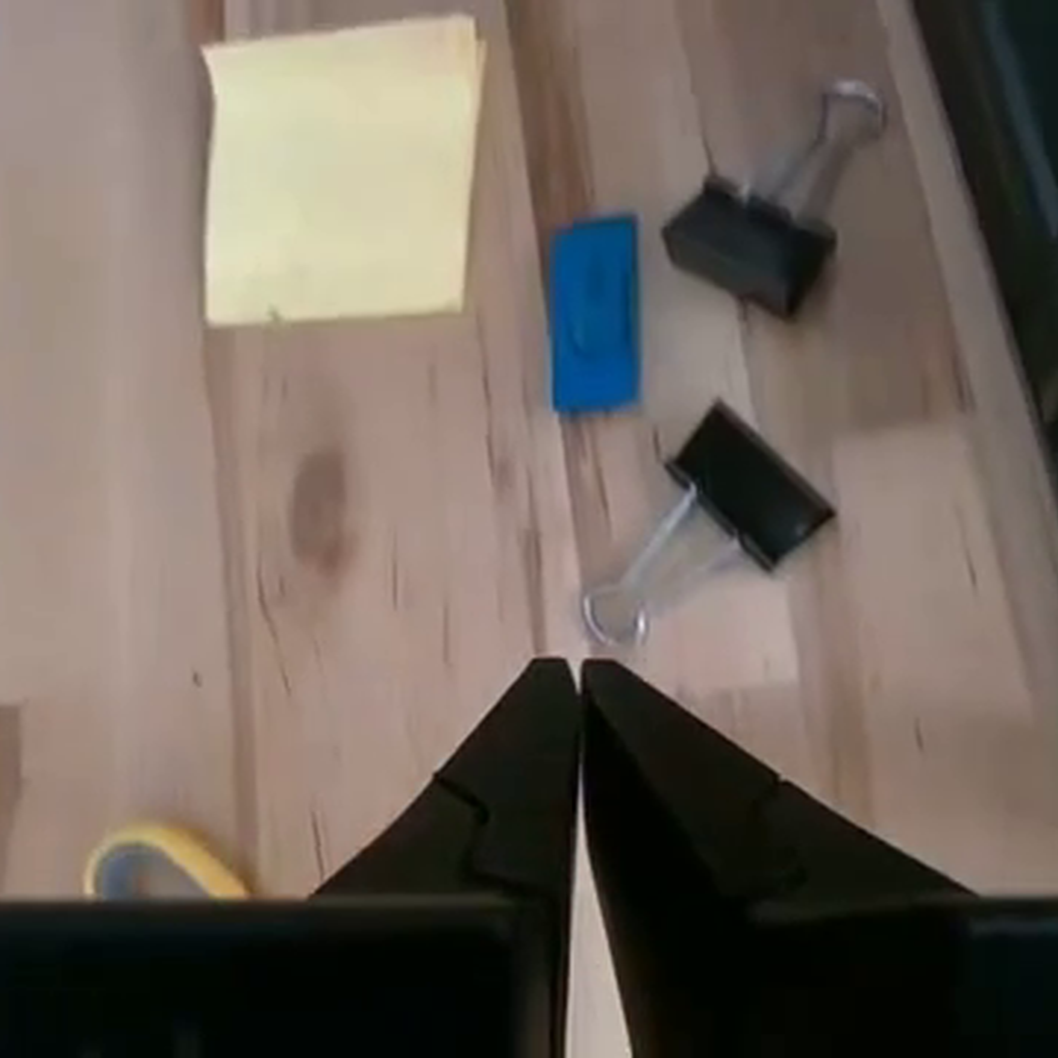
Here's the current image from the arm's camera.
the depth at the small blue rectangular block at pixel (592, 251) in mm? roughly 225 millimeters
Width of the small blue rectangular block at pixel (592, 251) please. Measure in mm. roughly 21 millimeters
